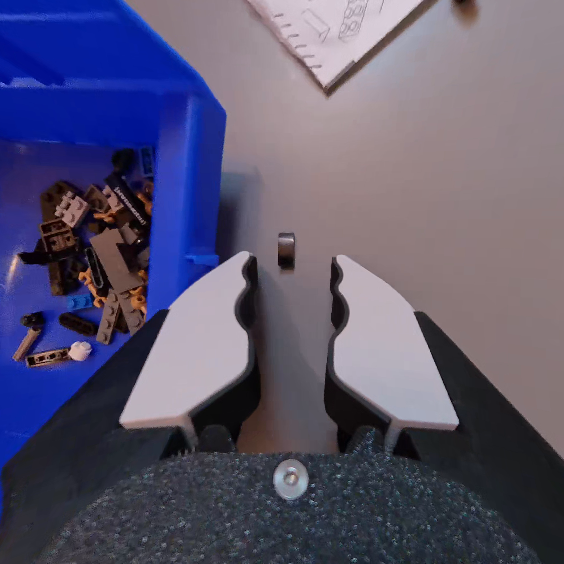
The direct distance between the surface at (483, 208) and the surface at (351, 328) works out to 98 mm.
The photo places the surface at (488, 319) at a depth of 133 mm.
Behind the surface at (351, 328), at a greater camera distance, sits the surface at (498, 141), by 41 mm.
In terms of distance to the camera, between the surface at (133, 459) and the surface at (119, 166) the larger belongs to the surface at (119, 166).
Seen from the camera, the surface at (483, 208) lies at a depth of 129 mm.
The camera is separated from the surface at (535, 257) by 126 mm.
